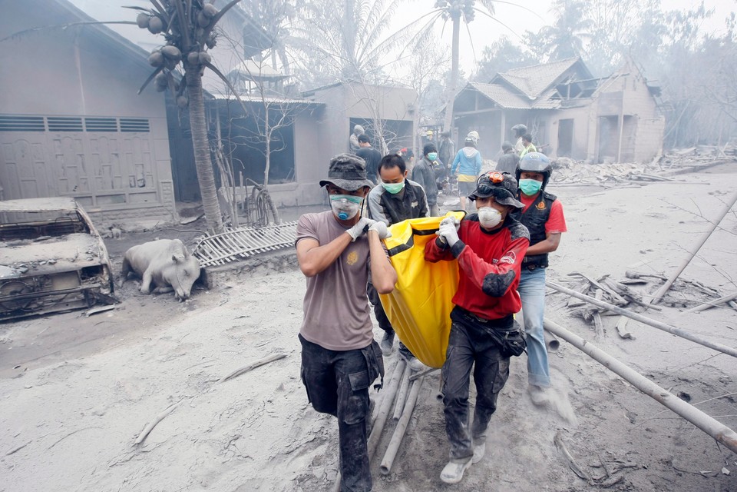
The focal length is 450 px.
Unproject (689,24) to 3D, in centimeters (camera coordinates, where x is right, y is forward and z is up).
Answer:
(2841, 3962, 1963)

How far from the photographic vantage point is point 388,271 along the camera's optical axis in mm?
2449

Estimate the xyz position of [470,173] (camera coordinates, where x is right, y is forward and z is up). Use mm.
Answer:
(2203, 9680, 1571)

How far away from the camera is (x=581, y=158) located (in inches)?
888

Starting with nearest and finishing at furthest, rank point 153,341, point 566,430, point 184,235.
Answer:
point 566,430 → point 153,341 → point 184,235

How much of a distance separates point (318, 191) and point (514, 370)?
37.5ft

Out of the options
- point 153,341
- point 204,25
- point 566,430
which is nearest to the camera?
point 566,430

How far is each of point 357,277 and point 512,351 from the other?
107cm

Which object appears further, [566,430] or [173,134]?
[173,134]

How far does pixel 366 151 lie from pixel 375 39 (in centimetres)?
1163

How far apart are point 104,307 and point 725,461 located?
22.9ft

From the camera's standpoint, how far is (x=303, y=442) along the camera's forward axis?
3154 mm

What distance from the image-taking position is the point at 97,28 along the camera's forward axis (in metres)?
9.92

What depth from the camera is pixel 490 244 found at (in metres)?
2.77

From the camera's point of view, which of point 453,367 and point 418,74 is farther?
point 418,74

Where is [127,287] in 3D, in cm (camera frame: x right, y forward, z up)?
(-395, 732, -67)

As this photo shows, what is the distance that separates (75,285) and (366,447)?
17.1ft

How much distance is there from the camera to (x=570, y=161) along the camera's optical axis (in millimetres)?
20188

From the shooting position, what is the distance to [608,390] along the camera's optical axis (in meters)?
3.53

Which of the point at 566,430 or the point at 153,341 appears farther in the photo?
the point at 153,341

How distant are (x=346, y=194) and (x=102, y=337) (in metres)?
4.62

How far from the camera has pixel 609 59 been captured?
43.2 meters

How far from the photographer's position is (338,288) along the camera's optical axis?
253 cm
